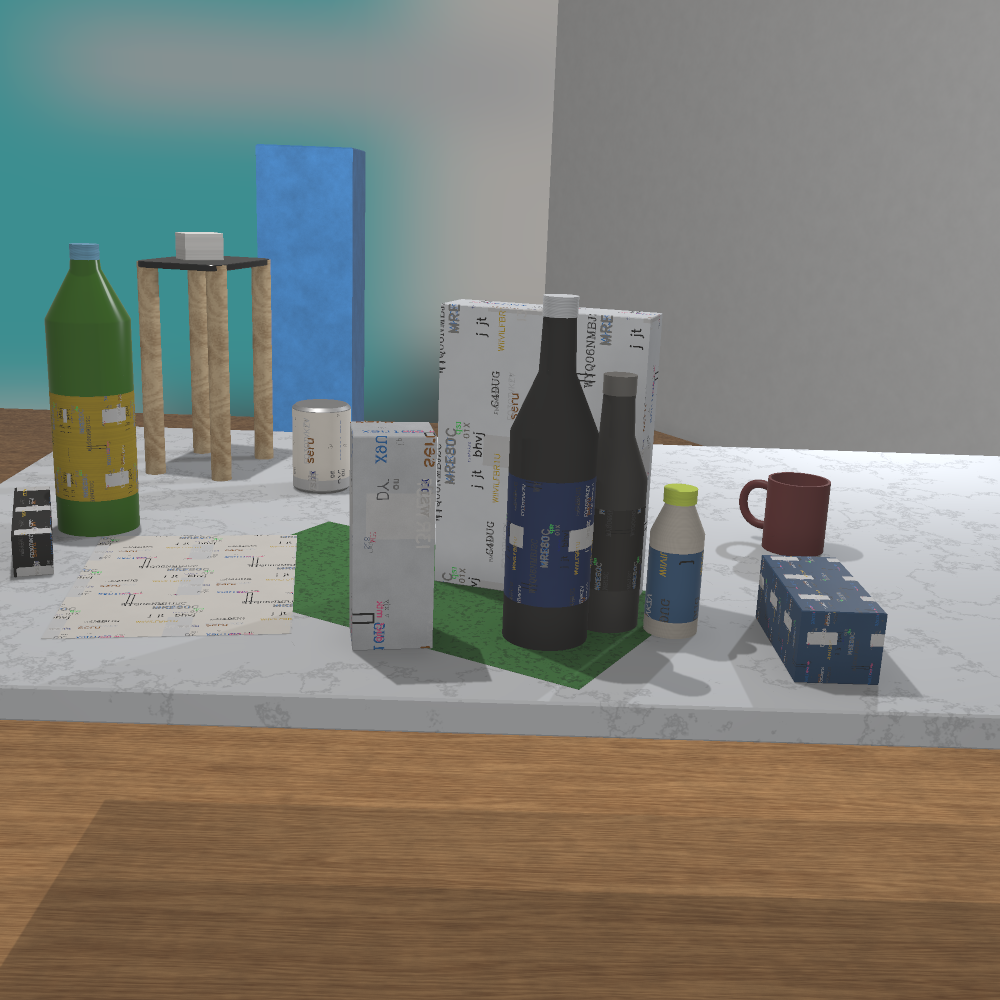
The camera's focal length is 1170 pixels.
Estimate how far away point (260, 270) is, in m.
1.583
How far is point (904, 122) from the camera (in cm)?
426.4
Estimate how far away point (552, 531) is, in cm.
98.2
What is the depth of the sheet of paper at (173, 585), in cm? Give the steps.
Physical size ~ 20.9 cm
Edge pixels: (72, 587), (293, 583)
Size in the image = sqrt((293 - 72)**2 + (587 - 583)**2) = 221 px
Distance = focal length * physical size / size in the image = 1170 * 20.9 / 221 = 110.6 cm
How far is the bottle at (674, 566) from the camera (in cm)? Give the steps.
Physical size ~ 14.0 cm
Edge pixels: (668, 638), (681, 484)
Size in the image = sqrt((681 - 668)**2 + (638 - 484)**2) = 155 px
Distance = focal length * physical size / size in the image = 1170 * 14.0 / 155 = 105.7 cm
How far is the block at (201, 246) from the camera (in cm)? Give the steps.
Physical size ~ 5.8 cm
Edge pixels: (176, 246), (222, 246)
Size in the image = 222 - 176 = 46 px
Distance = focal length * physical size / size in the image = 1170 * 5.8 / 46 = 147.5 cm
